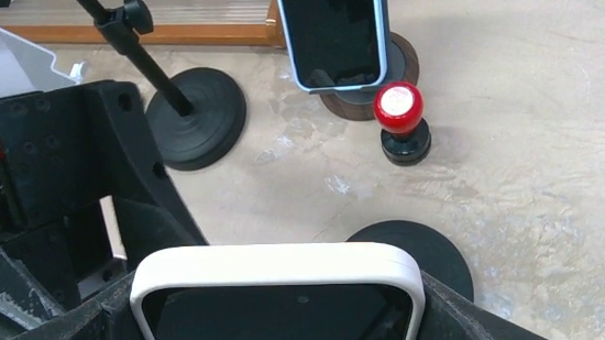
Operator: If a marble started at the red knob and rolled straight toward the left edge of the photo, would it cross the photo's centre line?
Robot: Yes.
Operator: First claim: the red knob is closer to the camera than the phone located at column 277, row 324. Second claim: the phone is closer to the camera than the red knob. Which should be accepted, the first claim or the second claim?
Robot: The second claim.
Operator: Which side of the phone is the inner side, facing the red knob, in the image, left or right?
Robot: Right.
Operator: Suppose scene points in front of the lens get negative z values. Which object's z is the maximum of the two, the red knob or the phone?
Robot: The phone.
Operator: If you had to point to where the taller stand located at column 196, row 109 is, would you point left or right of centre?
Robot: Left.
